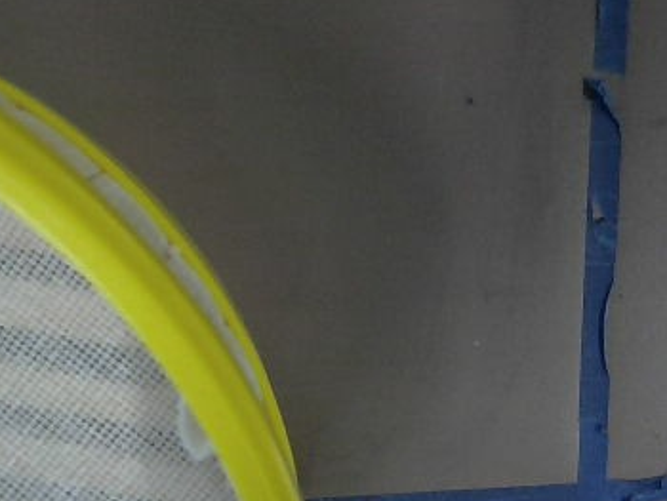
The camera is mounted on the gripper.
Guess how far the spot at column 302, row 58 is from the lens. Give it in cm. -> 26.0
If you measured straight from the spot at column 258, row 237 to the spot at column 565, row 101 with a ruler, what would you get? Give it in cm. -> 10.1
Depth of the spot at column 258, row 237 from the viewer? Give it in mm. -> 263
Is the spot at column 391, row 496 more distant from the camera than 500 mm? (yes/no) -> no
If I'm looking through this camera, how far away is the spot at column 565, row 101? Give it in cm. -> 27.7
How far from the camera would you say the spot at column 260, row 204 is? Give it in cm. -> 26.2
